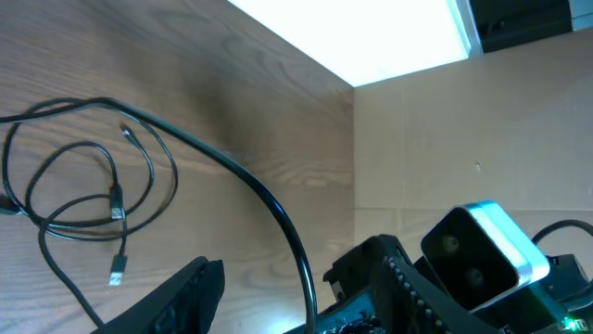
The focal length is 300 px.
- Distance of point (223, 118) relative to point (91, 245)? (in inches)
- Around 11.8 inches.
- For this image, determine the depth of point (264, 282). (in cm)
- Around 63.7 centimeters.
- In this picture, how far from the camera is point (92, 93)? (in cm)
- Around 39.8 centimeters.
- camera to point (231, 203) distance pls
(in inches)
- Around 22.8 inches.
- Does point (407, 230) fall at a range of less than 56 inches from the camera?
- Yep.
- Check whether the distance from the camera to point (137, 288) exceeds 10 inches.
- Yep.
